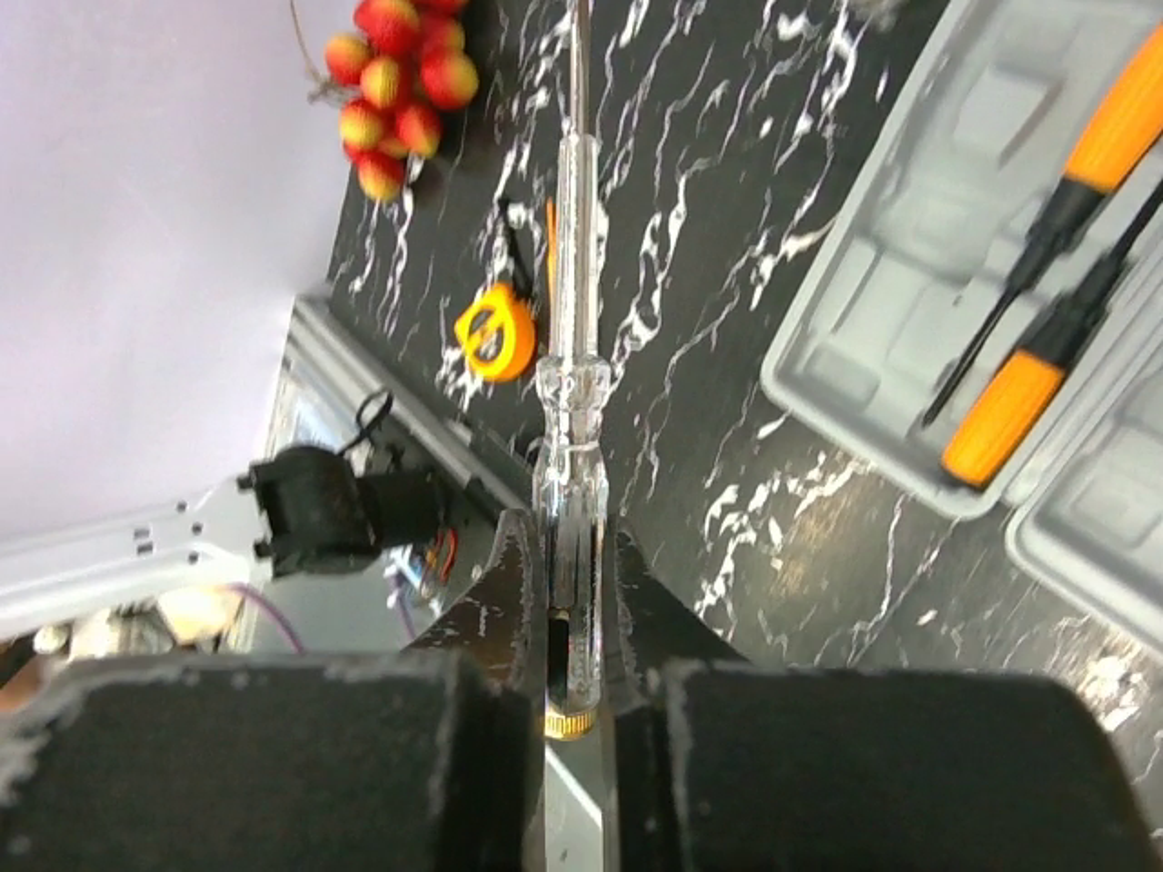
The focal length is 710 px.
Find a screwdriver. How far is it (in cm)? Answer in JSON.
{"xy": [1031, 376], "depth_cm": 27.0}
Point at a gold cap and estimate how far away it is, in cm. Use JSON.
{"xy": [564, 727], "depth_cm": 13.0}
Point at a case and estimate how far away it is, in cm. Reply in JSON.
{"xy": [1007, 82], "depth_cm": 27.4}
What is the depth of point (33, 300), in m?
0.594
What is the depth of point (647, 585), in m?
0.103
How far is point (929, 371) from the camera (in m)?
0.304
